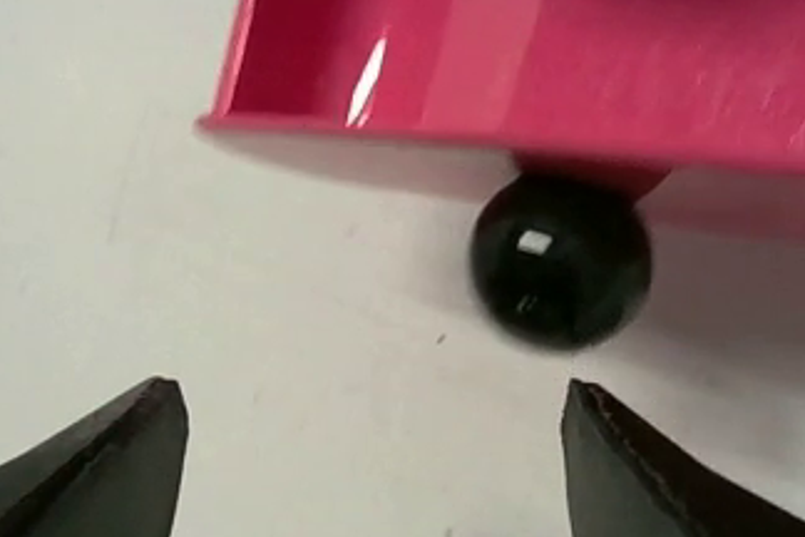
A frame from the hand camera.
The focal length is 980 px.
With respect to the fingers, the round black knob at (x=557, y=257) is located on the right.
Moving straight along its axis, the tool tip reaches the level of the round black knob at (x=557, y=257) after 0.019 meters.
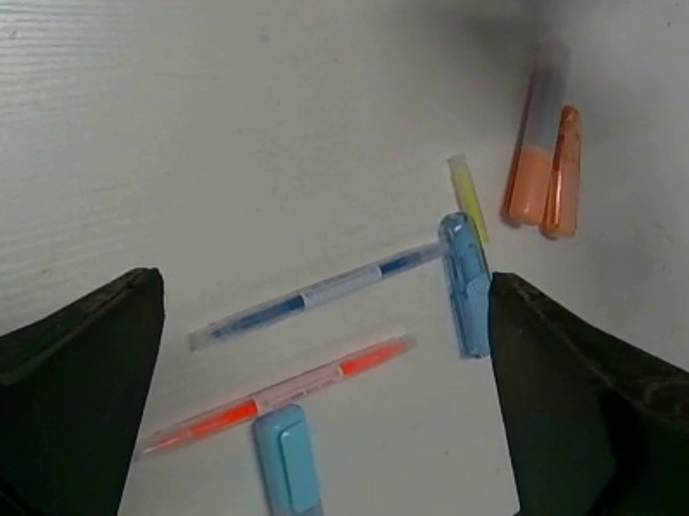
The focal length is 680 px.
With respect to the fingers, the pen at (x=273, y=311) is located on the left.
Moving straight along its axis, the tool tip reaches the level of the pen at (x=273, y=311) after 0.077 meters.
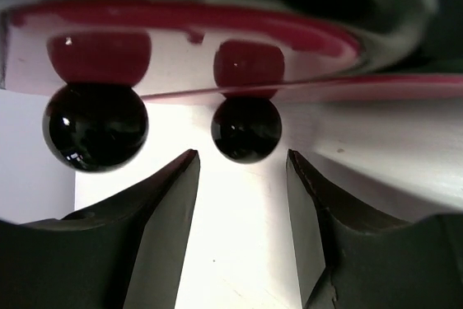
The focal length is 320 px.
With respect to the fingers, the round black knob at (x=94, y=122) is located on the left.
